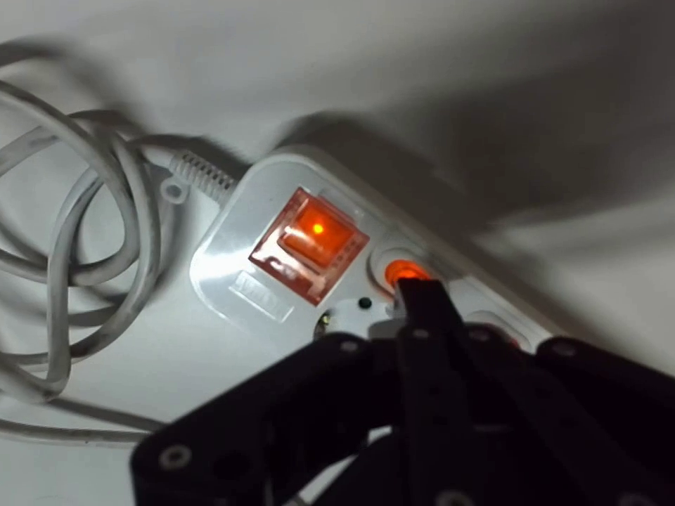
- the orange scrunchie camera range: Not in this picture.
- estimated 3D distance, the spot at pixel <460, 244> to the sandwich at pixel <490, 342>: Sandwich not visible.
